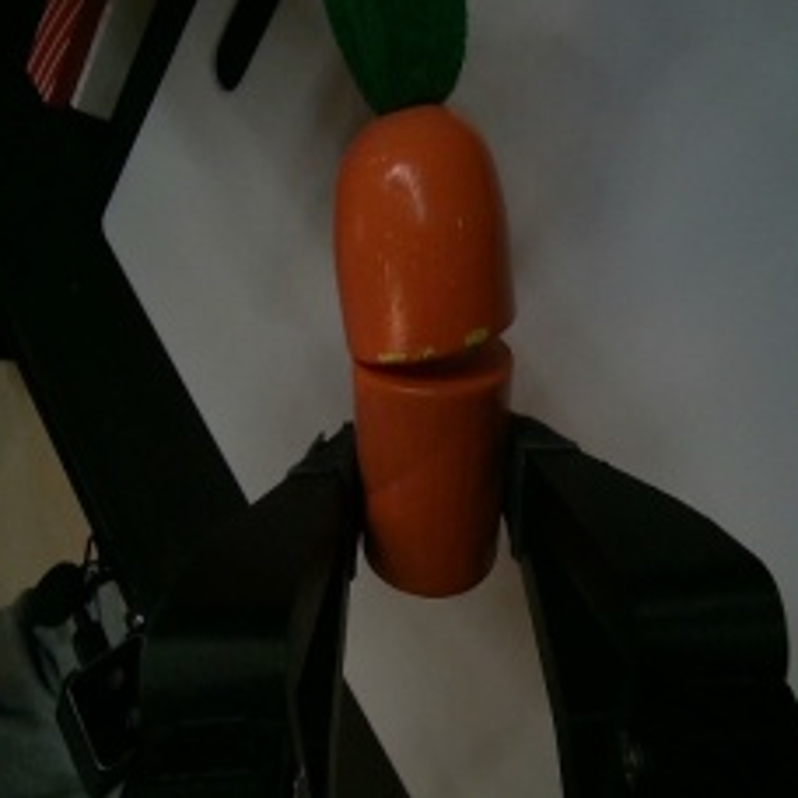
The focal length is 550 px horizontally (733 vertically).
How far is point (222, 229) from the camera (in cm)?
26.1
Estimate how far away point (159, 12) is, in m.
0.27
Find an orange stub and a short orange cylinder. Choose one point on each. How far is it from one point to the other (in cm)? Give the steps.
Orange stub: pixel (421, 239), depth ≈ 9.2 cm
Short orange cylinder: pixel (432, 439), depth ≈ 10.0 cm
Gap across the image ≈ 2.5 cm
Depth gap = 10.0 - 9.2 = 0.8 cm
Total distance = sqrt(gap across the image^2 + depth gap^2) = sqrt(2.5^2 + 0.8^2) = 2.6 cm
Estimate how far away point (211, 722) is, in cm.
7.1
